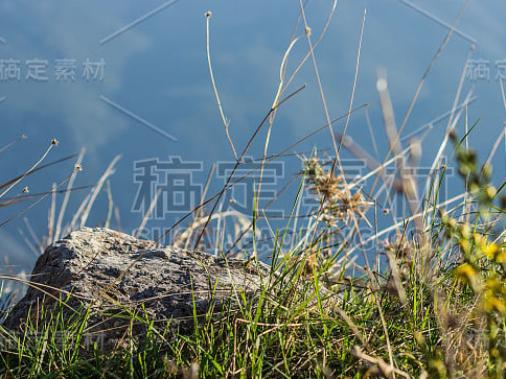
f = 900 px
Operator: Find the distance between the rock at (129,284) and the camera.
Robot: 4.1 feet
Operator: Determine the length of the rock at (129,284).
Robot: 1.2 feet
